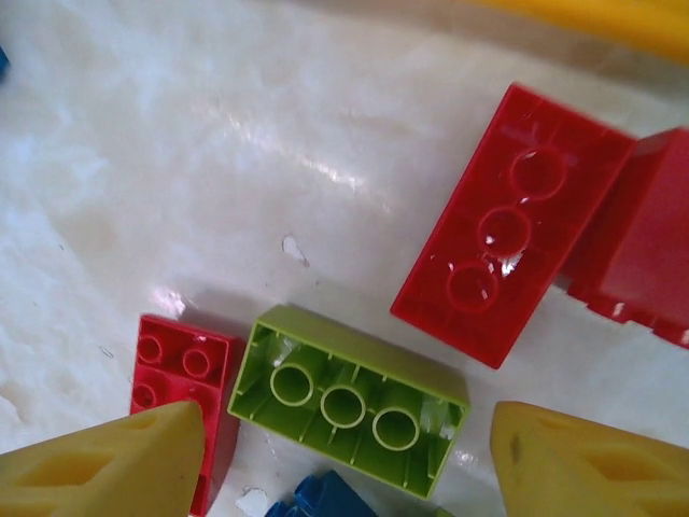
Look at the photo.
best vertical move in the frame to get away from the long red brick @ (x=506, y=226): down
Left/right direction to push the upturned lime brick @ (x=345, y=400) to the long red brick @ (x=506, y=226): right.
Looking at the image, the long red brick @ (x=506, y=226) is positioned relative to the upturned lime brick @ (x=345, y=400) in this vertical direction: up.
